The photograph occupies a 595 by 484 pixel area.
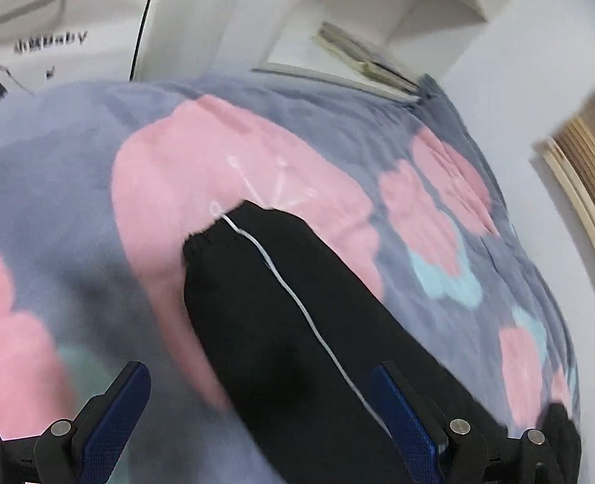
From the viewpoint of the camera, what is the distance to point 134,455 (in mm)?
124

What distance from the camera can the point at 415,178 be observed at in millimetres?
519

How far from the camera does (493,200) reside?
643 millimetres

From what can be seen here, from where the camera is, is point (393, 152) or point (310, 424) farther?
point (393, 152)

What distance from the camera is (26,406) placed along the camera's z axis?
0.099 metres

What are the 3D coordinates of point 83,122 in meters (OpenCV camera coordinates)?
(-0.191, -0.118, 0.209)

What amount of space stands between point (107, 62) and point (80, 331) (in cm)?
35.2

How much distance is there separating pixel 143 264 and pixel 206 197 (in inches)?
3.09

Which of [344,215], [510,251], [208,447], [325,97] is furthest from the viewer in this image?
[510,251]

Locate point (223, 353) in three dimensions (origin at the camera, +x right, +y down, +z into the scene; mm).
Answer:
(-49, 74, 184)

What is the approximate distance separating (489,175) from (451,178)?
14.9cm

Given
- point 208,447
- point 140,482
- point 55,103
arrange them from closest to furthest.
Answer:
1. point 140,482
2. point 208,447
3. point 55,103

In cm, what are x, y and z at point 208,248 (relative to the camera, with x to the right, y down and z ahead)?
(-6.6, 0.4, 21.4)

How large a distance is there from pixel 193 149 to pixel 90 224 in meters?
0.119

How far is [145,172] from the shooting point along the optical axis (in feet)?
0.724

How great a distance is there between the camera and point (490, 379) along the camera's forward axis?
34.5 cm

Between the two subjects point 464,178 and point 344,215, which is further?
point 464,178

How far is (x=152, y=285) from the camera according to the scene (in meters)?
0.185

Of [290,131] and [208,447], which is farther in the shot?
[290,131]

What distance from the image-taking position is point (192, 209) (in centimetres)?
22.5

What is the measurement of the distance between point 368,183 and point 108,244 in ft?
1.109

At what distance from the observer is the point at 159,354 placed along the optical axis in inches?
6.53

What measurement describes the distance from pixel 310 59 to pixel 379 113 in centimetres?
18.4
